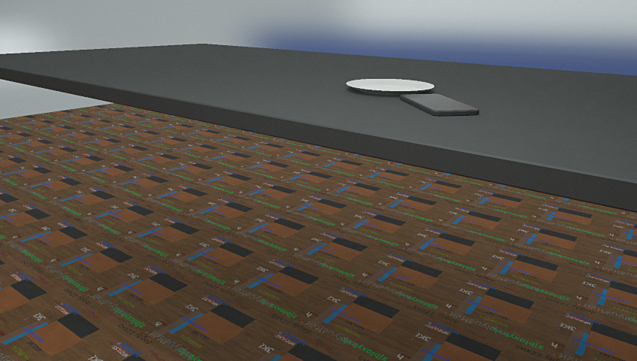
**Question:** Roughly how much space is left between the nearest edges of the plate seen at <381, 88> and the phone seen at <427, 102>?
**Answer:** About 0.4 inches

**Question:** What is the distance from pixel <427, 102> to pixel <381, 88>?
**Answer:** About 7.4 inches

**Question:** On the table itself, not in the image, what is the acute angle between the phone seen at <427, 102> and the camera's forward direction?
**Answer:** About 11°

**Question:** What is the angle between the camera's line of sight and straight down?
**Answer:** About 71°

